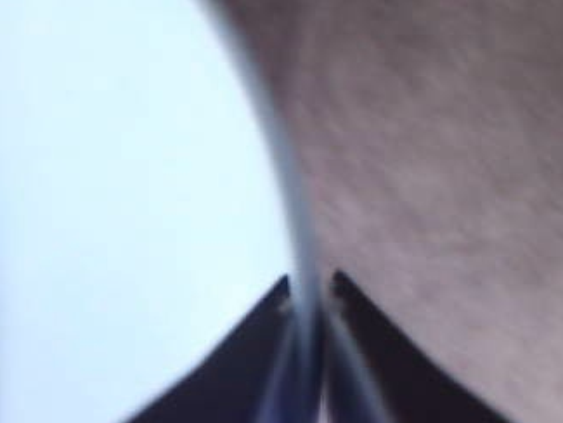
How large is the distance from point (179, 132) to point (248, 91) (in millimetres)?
25

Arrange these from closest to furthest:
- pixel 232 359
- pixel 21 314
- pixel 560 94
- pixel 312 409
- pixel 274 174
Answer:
pixel 232 359, pixel 312 409, pixel 274 174, pixel 21 314, pixel 560 94

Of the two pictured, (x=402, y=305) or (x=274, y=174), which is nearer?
(x=274, y=174)

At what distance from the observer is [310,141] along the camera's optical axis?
10.98 inches

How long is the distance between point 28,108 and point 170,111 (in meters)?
0.041

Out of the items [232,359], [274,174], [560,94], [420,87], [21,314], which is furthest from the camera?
[420,87]

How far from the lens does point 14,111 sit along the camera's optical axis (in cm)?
18.6

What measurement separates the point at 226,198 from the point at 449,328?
4.87 inches

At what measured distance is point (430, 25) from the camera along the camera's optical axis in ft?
0.829

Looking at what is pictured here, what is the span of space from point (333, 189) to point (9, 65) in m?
0.125

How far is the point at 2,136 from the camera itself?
189mm

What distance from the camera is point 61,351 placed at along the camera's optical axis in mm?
186

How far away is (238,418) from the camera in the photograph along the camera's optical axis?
8.7 cm

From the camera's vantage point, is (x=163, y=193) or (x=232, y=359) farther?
(x=163, y=193)

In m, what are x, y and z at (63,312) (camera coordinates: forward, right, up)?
(0.185, -0.050, -0.023)

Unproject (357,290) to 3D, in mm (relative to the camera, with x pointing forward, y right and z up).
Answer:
(123, 12, -12)

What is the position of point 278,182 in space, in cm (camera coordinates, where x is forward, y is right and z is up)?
(15.4, -0.1, 0.6)

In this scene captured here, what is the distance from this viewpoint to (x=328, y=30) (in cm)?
27.2

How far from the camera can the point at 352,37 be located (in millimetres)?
268

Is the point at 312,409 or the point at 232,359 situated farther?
the point at 312,409

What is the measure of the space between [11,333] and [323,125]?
0.129m

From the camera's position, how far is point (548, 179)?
9.30 inches

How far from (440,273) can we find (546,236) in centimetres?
3.6
